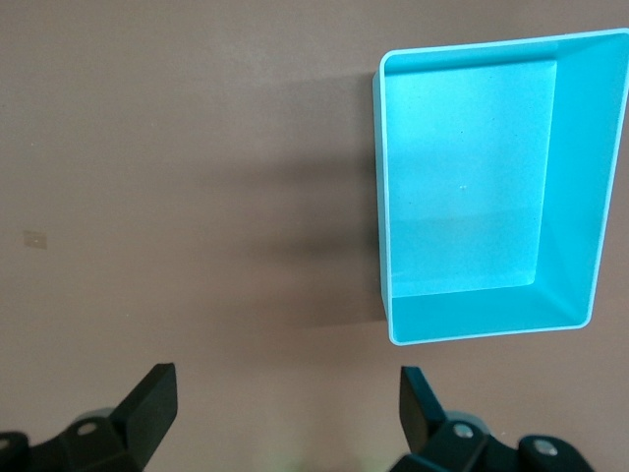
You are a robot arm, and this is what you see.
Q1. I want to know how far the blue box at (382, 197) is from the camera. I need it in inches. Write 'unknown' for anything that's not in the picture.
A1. 16.7 inches

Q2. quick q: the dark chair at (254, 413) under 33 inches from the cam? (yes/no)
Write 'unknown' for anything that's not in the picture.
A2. unknown

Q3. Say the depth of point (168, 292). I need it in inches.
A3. 20.9 inches

